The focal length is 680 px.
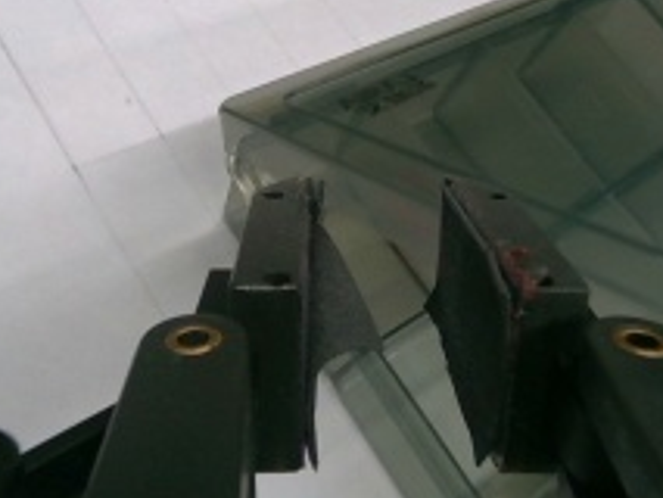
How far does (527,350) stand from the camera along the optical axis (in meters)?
0.079

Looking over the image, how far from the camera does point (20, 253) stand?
191 mm

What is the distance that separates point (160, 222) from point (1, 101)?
6.5 centimetres

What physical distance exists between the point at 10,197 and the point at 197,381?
6.26 inches

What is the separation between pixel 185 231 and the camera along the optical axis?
0.688 ft

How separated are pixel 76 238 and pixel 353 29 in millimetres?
138

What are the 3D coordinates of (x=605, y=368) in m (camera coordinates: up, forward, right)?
(-0.012, 0.069, 0.027)

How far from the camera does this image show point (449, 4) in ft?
0.955

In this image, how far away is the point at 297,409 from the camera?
0.078 m

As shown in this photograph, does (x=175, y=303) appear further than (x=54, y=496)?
Yes

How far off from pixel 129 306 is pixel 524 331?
0.142 metres

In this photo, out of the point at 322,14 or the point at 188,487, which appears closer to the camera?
the point at 188,487

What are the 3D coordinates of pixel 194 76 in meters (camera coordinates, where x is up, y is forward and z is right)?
(0.061, 0.235, -0.049)

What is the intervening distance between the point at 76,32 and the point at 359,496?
0.177m

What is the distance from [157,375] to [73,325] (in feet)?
0.443

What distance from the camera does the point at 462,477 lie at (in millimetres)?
161

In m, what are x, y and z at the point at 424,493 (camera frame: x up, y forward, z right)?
(-0.067, 0.191, 0.025)

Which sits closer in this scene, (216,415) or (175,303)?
(216,415)

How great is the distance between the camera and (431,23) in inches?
11.07

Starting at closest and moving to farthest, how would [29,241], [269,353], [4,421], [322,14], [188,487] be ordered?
1. [188,487]
2. [269,353]
3. [4,421]
4. [29,241]
5. [322,14]

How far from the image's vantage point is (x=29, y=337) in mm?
183

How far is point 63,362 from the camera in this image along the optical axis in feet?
0.601

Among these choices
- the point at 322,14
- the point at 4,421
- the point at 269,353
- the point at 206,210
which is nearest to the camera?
the point at 269,353
